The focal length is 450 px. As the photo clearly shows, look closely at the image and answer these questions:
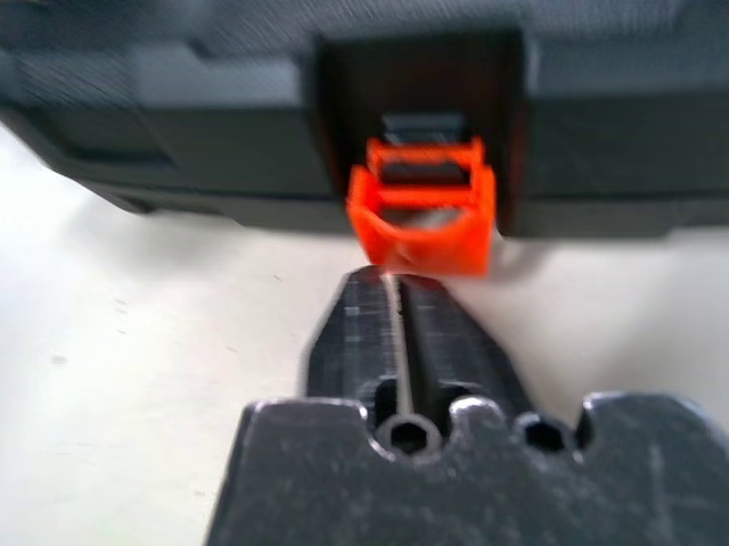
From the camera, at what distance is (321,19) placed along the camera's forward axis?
0.078 meters

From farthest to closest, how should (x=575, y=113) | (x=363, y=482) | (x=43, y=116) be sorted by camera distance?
1. (x=43, y=116)
2. (x=575, y=113)
3. (x=363, y=482)

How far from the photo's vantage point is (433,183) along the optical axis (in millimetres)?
93

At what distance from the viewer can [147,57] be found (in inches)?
3.47

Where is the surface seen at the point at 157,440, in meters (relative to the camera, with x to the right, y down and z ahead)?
(-0.051, 0.043, 0.112)

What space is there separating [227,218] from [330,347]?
80mm

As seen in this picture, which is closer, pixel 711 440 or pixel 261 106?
pixel 711 440

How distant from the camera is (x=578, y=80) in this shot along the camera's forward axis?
0.225 ft

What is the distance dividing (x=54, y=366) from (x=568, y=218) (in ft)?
0.473

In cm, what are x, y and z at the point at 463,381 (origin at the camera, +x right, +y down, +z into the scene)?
(1.5, 1.6, 6.6)

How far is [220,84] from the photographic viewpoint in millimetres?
84

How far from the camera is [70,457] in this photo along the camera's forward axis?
116 millimetres

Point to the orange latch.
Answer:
(422, 216)

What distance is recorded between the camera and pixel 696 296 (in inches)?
3.94

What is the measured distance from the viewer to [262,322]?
0.119 meters

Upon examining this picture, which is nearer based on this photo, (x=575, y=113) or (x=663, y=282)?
(x=575, y=113)

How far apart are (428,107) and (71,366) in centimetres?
12.1

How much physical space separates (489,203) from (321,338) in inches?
1.66
